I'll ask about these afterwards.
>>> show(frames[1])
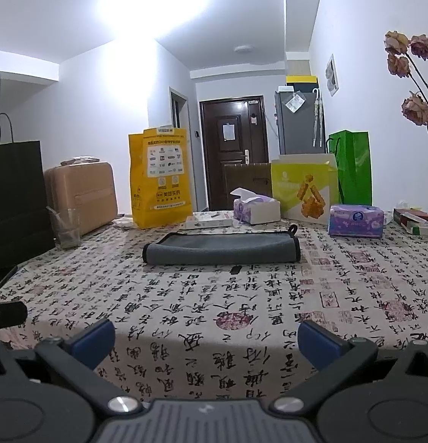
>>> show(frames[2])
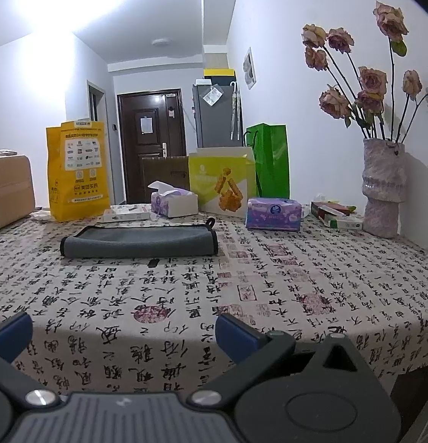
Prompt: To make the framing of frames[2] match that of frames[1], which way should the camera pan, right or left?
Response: Left.

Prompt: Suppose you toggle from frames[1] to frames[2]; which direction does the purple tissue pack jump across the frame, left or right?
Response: Left.

